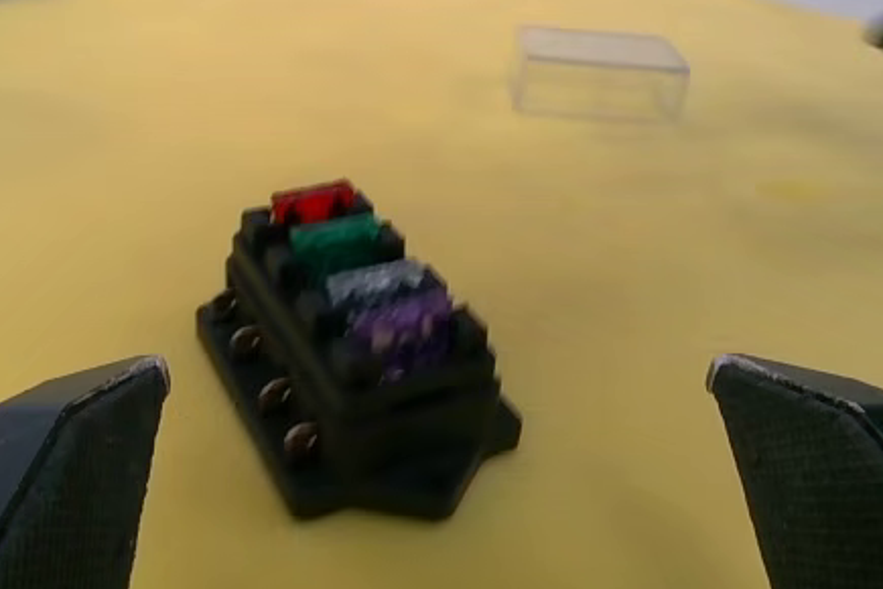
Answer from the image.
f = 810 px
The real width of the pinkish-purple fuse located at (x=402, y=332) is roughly 0.6 inches.
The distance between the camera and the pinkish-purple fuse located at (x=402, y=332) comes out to 5.8 inches.
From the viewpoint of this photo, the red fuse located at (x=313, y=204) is 7.2 inches away.
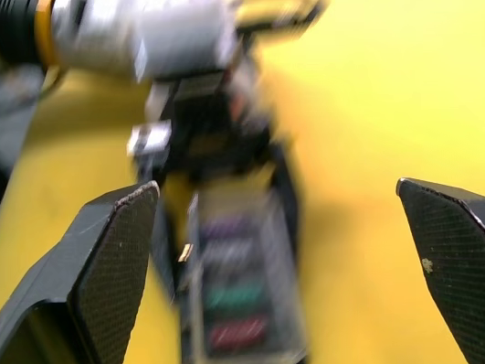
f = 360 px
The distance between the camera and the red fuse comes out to 5.2 inches.
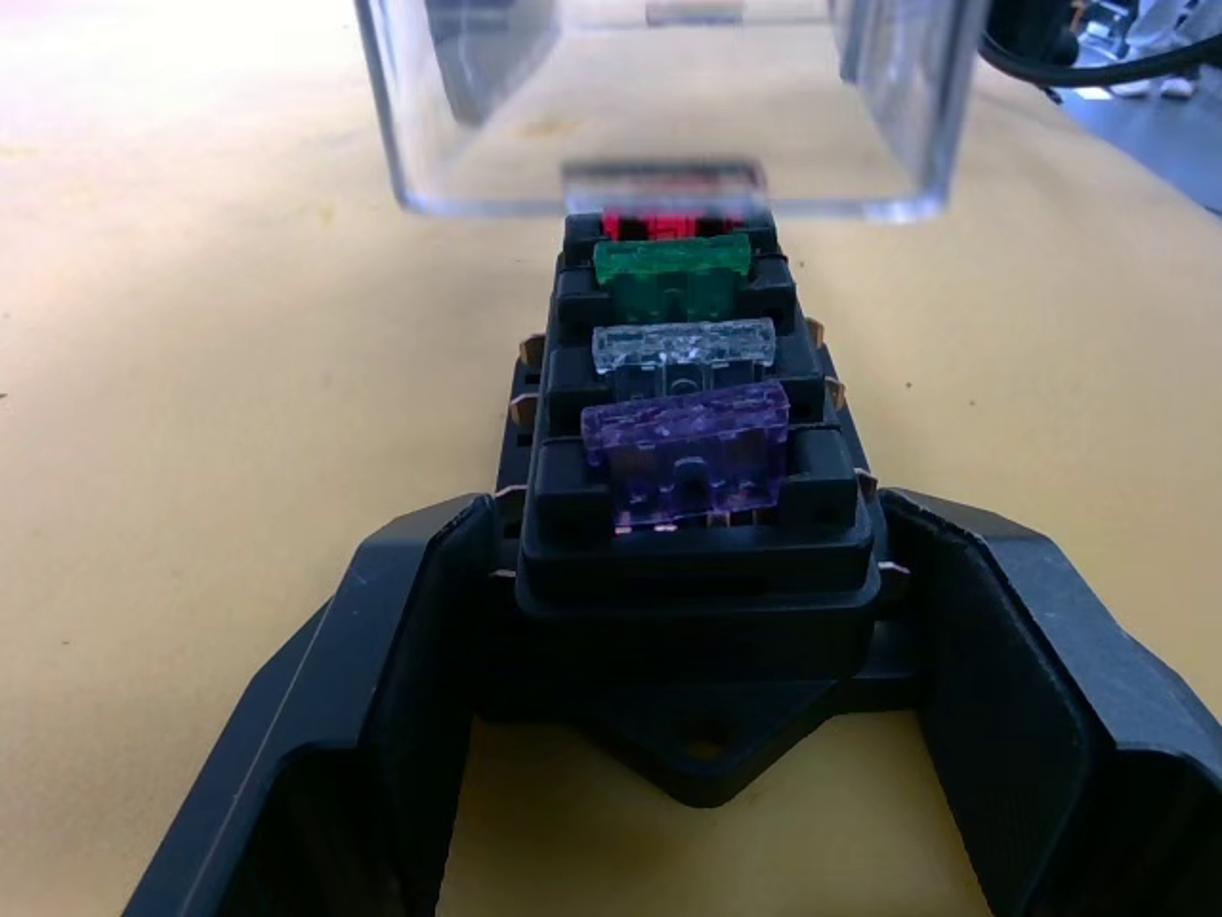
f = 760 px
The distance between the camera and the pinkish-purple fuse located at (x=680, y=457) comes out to 3.2 inches.
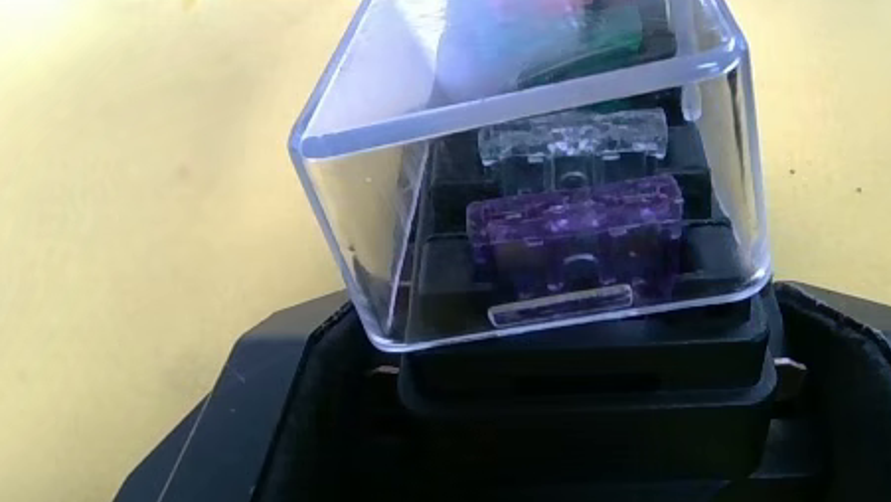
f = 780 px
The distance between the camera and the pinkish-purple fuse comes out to 2.9 inches.
